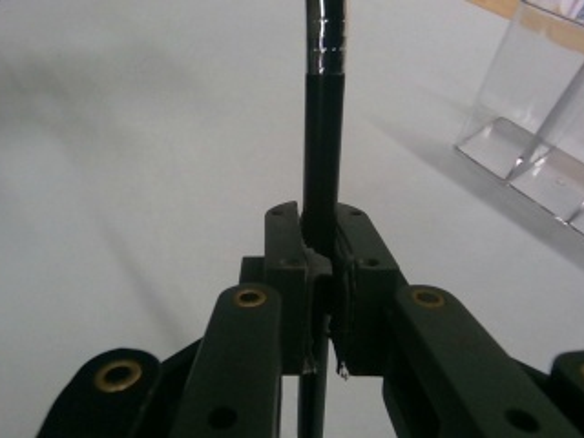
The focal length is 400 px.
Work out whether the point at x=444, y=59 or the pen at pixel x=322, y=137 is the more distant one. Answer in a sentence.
Comparing how far the point at x=444, y=59 and the pen at pixel x=322, y=137 are from the camera, the farther is the point at x=444, y=59.
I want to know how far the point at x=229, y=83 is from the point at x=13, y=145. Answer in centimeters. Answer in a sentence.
In the real scene, the point at x=229, y=83 and the point at x=13, y=145 are separated by 16.8 cm, point to point.
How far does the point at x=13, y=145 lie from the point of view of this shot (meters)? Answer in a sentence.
The range from the camera to the point at x=13, y=145 is 0.278 m.
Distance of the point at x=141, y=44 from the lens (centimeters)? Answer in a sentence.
From the lens, the point at x=141, y=44 is about 35.8 cm away.
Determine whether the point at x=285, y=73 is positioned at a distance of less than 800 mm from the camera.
yes
